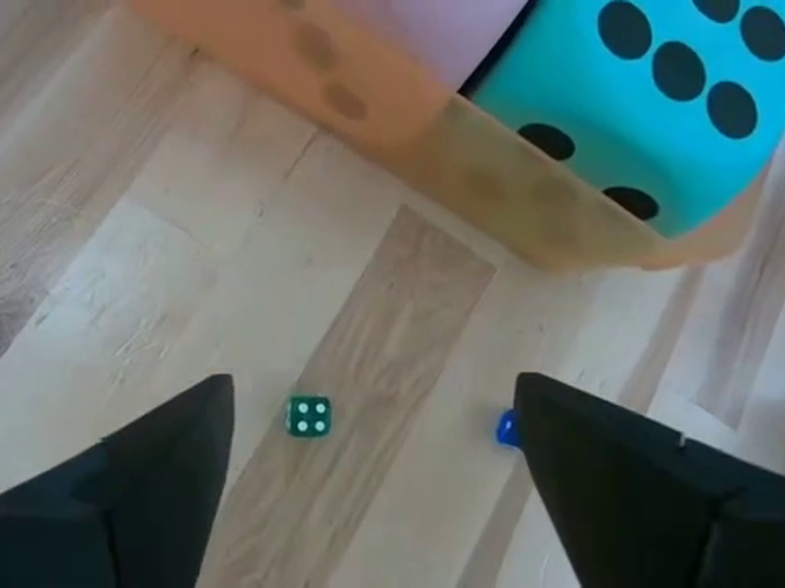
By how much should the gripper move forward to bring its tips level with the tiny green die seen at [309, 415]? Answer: Approximately 57mm.
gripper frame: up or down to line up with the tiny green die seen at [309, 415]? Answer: Down.
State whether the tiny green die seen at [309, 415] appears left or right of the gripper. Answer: Left.
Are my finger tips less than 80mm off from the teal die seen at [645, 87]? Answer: No.
